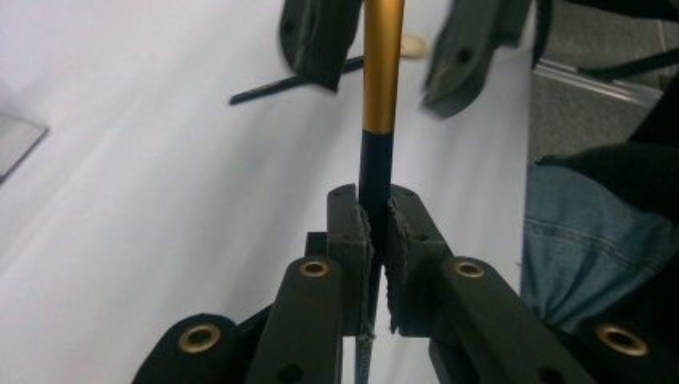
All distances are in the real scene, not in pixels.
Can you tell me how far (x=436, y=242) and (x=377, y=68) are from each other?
1.66 inches

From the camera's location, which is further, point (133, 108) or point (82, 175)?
point (133, 108)

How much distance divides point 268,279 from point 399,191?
0.11m

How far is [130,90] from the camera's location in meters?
0.24

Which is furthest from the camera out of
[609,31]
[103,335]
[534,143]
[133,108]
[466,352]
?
[609,31]

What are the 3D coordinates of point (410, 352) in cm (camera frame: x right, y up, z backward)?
(3.7, -8.3, -17.8)

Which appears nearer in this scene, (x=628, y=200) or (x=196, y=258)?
(x=196, y=258)

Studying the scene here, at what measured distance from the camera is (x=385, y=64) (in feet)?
0.26

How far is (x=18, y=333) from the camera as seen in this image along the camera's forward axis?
0.556 feet

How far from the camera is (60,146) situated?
22.0 cm

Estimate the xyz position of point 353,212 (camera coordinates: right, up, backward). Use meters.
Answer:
(0.003, -0.005, -0.091)

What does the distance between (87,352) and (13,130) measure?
154mm

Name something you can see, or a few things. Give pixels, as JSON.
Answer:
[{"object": "thin dark stick", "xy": [289, 82]}]

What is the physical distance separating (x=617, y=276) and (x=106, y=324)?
381 millimetres

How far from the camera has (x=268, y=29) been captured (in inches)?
11.23

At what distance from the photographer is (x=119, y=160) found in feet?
0.72

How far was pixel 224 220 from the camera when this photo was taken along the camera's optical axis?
0.20 metres

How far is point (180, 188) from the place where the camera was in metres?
0.21
